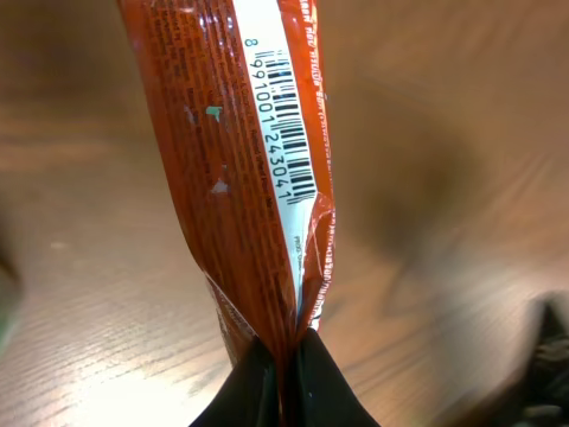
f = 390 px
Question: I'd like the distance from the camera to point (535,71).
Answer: 18.6 inches.

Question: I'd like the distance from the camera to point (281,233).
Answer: 3.4 inches.

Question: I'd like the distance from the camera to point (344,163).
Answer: 13.7 inches.

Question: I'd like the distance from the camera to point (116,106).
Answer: 10.5 inches.

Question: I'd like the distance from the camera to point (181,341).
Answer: 11.2 inches.

